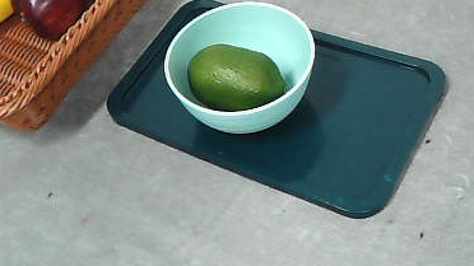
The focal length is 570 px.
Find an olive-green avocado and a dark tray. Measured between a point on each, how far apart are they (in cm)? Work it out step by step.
Olive-green avocado: pixel (236, 77), depth ≈ 45.3 cm
Dark tray: pixel (368, 131), depth ≈ 46.3 cm
Offset across the image ≈ 11.5 cm
Depth offset = 46.3 - 45.3 = 1.0 cm
Distance = sqrt(offset across the image^2 + depth offset^2) = sqrt(11.5^2 + 1.0^2) = 11.5 cm
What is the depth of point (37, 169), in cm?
49.3
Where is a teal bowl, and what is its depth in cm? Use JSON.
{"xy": [238, 23], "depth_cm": 48.6}
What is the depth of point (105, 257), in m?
0.439
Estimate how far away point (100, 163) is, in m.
0.488
